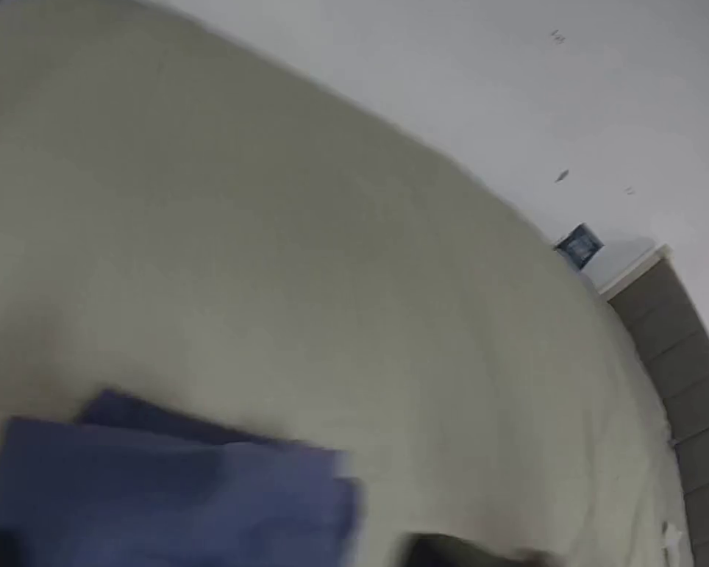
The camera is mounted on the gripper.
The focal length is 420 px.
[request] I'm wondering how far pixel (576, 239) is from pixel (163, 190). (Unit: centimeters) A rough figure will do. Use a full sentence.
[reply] The actual distance between pixel (163, 190) and pixel (576, 239) is close to 146 centimeters.
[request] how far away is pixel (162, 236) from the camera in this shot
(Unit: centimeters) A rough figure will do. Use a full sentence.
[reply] Pixel (162, 236) sits 33 centimeters from the camera.
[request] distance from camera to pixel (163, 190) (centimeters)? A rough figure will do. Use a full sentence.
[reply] Along the camera's viewing axis, pixel (163, 190) is 36 centimeters out.
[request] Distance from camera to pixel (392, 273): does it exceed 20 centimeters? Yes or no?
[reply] Yes.
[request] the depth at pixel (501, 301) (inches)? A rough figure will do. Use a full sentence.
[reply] Pixel (501, 301) sits 27 inches from the camera.
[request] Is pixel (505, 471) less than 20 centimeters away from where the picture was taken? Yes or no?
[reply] No.
